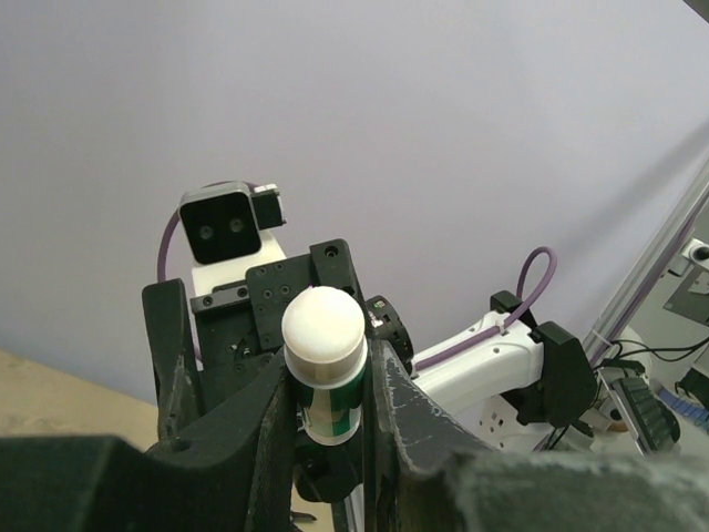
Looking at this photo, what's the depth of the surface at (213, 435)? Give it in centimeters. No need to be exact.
8cm
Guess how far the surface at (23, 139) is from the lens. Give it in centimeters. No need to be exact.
66cm
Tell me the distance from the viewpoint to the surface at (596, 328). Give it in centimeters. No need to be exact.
85cm
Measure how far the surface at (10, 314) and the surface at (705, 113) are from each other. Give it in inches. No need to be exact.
45in
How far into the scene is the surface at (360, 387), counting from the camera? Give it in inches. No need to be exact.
5in
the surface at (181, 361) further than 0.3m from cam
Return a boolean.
False
